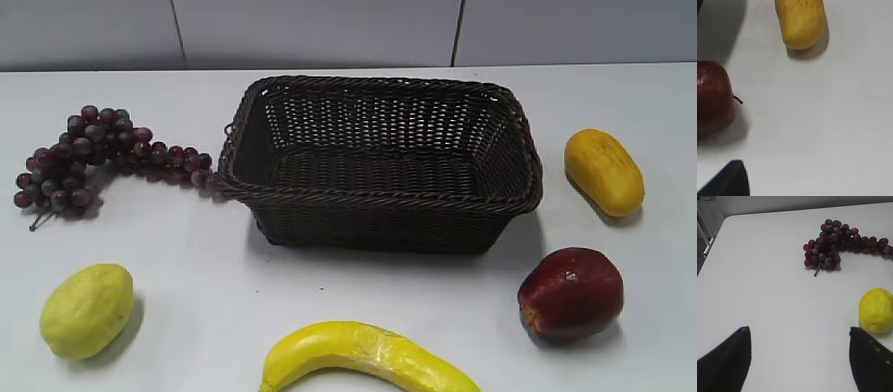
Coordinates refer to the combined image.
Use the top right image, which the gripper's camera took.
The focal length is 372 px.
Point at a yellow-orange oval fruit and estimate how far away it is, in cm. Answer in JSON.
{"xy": [801, 11], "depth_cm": 45.3}
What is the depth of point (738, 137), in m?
0.391
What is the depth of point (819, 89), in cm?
43.9
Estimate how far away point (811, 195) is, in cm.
35.8
